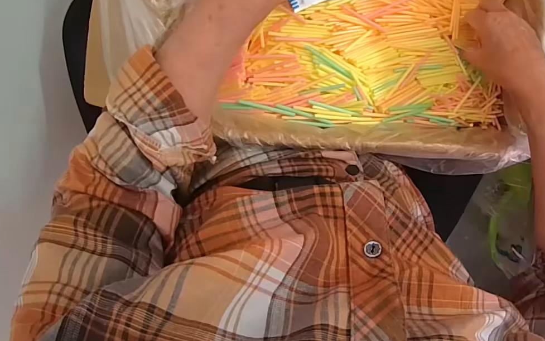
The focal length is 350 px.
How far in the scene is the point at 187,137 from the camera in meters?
0.249

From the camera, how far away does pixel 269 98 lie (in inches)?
13.78

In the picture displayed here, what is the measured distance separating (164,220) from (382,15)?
0.301 meters

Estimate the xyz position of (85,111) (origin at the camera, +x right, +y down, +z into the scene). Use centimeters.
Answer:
(-23.2, -5.9, 36.7)

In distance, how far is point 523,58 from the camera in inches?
9.45

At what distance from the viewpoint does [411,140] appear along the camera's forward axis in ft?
0.985

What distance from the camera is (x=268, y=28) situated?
1.126 ft

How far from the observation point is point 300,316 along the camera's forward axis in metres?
0.180

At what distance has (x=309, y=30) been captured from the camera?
1.137 ft

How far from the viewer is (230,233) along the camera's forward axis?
219 millimetres

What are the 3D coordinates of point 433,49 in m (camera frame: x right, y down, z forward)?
(0.183, -0.141, 0.349)

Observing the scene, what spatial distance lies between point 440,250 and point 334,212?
0.104 metres

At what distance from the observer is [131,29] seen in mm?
273

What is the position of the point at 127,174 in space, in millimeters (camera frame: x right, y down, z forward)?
(-110, 6, 242)

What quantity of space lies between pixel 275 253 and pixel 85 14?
327 millimetres
